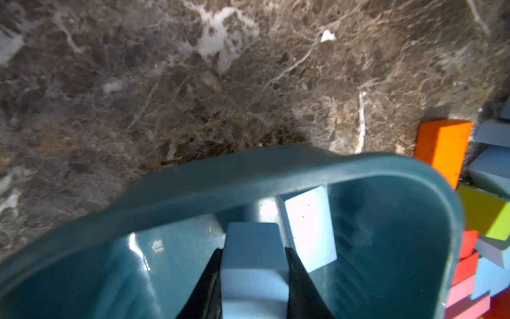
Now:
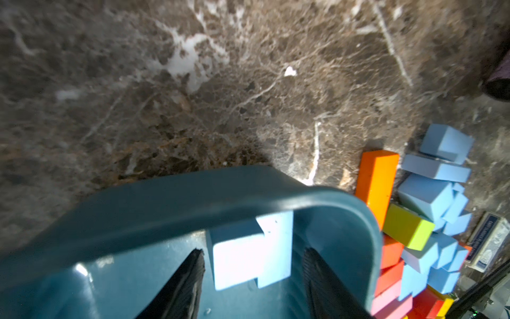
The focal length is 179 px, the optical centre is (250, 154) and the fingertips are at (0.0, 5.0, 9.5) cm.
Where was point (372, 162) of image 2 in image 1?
[435, 133]
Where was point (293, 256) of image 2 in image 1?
[338, 242]
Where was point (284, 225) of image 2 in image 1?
[320, 207]
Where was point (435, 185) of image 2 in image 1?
out of view
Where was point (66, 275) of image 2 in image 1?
[126, 251]
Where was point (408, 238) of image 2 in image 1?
[487, 225]
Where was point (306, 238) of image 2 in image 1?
[355, 223]
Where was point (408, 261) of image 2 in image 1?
[485, 253]
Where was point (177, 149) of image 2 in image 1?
[212, 133]
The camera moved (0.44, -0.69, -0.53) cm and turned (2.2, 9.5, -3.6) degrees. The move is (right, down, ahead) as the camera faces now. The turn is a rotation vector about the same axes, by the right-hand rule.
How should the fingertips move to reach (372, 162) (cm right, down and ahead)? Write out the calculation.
Match in image 1: (435, 133)
Lens distortion: small
Corrected for the turn = (435, 133) rotated by (-2.2, -9.5, 3.6) degrees = (382, 152)
Disparity in x = 382 − 372 = 10 px
Pixels from centre = 382 − 250 = 132 px
Depth = (focal length × move right − pixels from centre × move ahead) ÷ disparity = (179 × 0.44 − 132 × (-0.53)) ÷ 10 = (78.76 − (-69.96)) ÷ 10 = 148.72 ÷ 10 = 14.9 cm
Right of the camera = (x − centre x) × depth ÷ focal length = (372 − 250) × 14.9 ÷ 179 = 10.2 cm
Down from the camera = (y − centre y) × depth ÷ focal length = (162 − 154) × 14.9 ÷ 179 = 0.7 cm
From the fingertips = (right, down, depth) − fingertips = (10.2, 0.7, 14.9) − (0.0, 5.0, 9.5) = (10.2, -4.3, 5.4) cm
If I closed now, would that point be between the fingertips? no
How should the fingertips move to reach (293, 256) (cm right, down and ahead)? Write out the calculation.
Match in image 1: (338, 242)
Lens distortion: small
Corrected for the turn = (338, 242) rotated by (-2.2, -9.5, 3.6) degrees = (299, 249)
Disparity in y = 249 − 256 = -7 px, too small to triangulate
Depth by eye ≈ 13.7 cm
Right of the camera ≈ 3.3 cm
Down from the camera ≈ 7.3 cm
From the fingertips = (right, down, depth) − fingertips = (3.3, 7.3, 13.7) − (0.0, 5.0, 9.5) = (3.3, 2.3, 4.2) cm
If I closed now, would that point be between the fingertips? no
